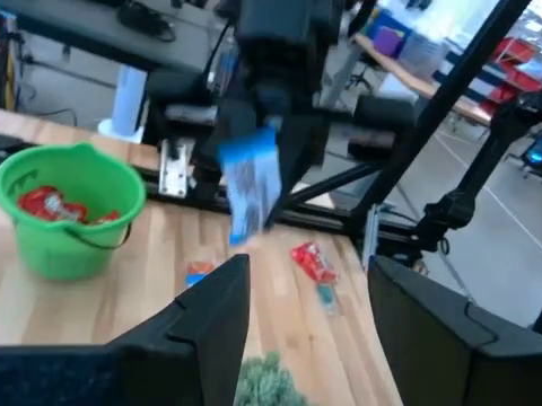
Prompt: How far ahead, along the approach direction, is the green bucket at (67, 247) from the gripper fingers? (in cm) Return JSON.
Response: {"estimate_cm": 28.9}

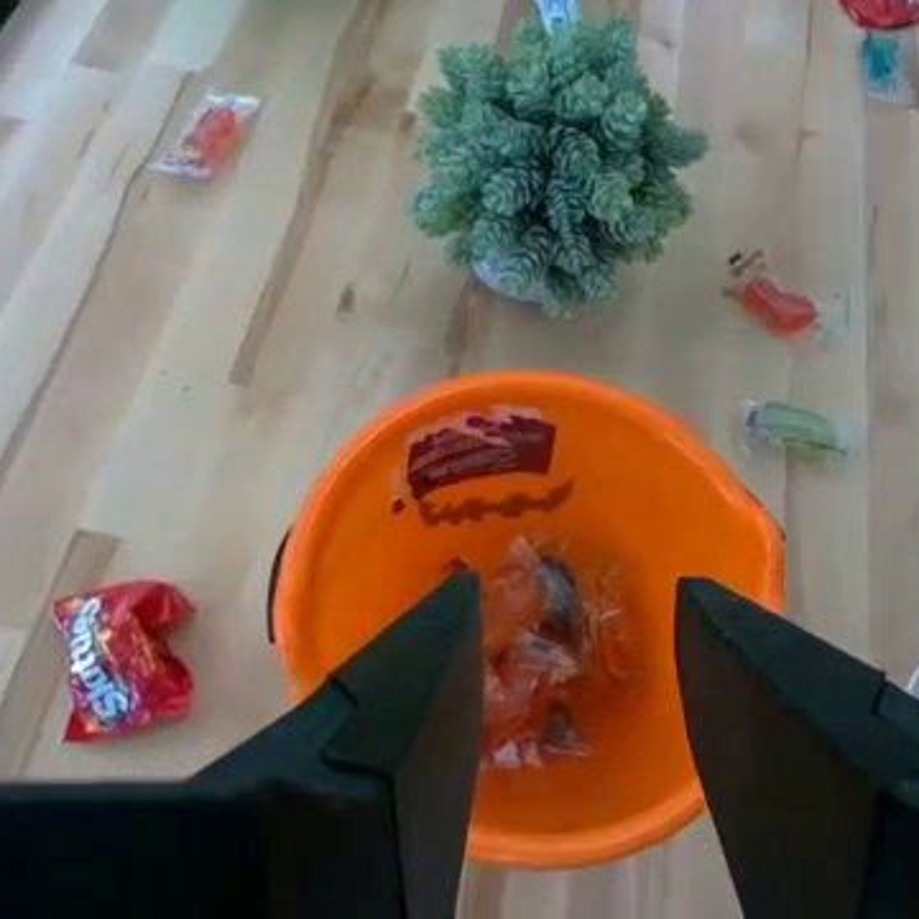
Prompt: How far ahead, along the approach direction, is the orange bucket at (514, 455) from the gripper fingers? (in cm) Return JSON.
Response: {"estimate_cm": 22.1}

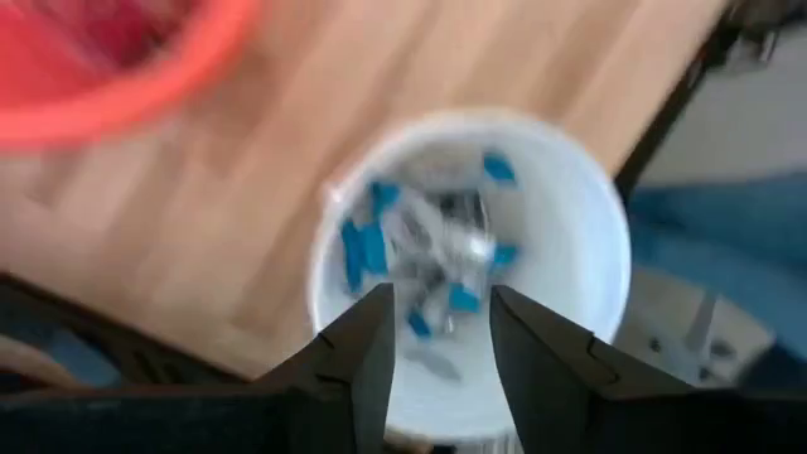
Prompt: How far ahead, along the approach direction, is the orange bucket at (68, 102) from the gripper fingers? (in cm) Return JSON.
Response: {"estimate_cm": 2.5}

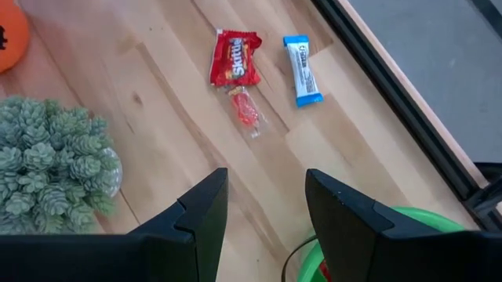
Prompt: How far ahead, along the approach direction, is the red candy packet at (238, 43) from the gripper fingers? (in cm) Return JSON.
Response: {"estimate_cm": 25.9}

